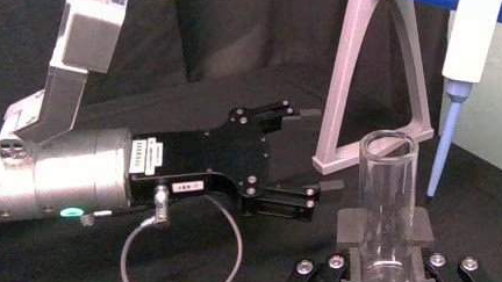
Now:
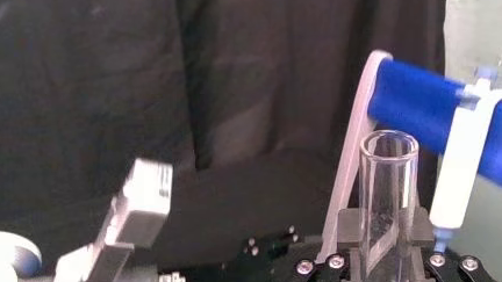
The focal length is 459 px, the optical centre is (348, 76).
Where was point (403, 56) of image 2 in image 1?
out of view
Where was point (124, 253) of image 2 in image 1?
[78, 80]
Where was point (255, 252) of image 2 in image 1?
[243, 121]
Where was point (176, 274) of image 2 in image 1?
[152, 139]
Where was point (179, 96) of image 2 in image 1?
out of view
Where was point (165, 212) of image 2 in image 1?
[119, 23]
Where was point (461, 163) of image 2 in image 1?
[480, 4]
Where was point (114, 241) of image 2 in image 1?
[61, 62]
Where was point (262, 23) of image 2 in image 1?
out of view
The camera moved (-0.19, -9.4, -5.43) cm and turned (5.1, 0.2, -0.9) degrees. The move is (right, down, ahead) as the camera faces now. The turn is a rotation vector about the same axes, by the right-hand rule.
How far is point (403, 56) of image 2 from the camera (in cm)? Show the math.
Match in image 1: out of view, so can't triangulate
Depth by eye ≈ 90.7 cm
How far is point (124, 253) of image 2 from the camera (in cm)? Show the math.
Match in image 1: (78, 80)
Lens distortion: small
Without the rotation = (78, 80) rotated by (-5.1, -0.2, 0.9) degrees = (74, 117)
Parallax in y = 117 - 253 = -136 px
Pixels from centre = 117 - 76 = 41 px
Depth = (focal length · move down - pixels from centre · move ahead) / parallax = (459 · (-9.4) - 41 · (-5.43)) / (-136) = (-4314.6 - (-222.63)) / (-136) = -4091.97 / (-136) = 30.1 cm
